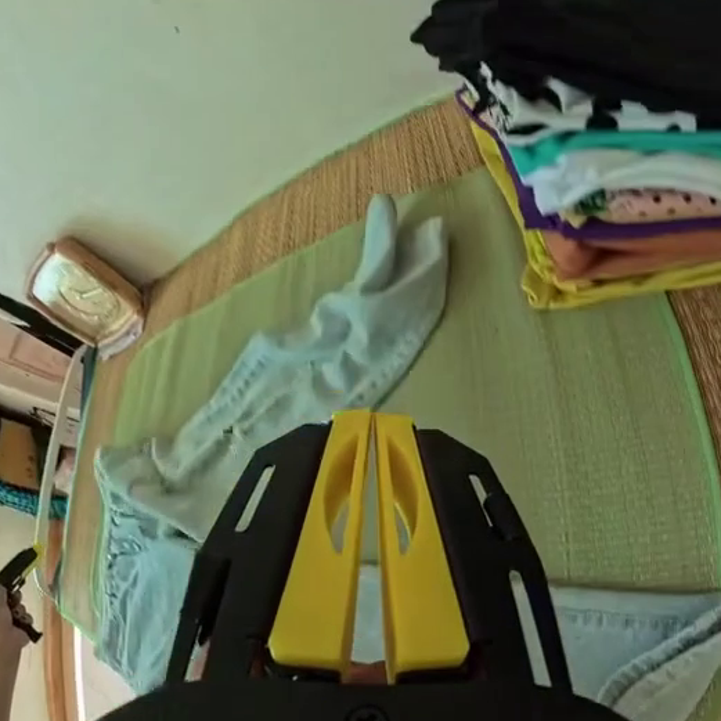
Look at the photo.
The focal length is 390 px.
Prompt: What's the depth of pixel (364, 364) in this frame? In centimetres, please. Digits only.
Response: 46.7

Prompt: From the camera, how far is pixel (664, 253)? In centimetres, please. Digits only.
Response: 26.5

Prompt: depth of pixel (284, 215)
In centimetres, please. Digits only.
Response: 77.0

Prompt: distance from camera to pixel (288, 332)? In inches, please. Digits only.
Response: 23.4

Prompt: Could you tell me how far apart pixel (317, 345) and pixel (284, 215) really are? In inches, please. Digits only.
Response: 15.2

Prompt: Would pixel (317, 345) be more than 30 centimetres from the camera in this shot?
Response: Yes

